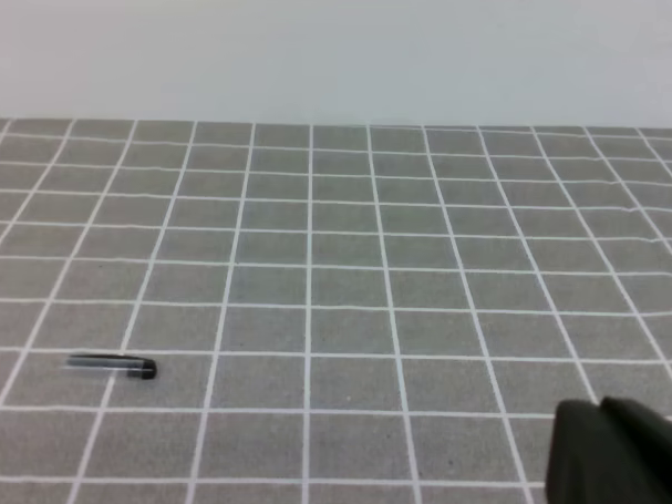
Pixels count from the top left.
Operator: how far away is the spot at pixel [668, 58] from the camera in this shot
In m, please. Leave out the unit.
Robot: 0.571
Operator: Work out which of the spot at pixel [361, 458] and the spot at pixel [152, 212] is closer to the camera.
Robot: spot at pixel [361, 458]
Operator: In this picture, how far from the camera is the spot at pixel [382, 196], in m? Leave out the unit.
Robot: 0.492
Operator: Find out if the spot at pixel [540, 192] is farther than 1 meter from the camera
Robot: nope
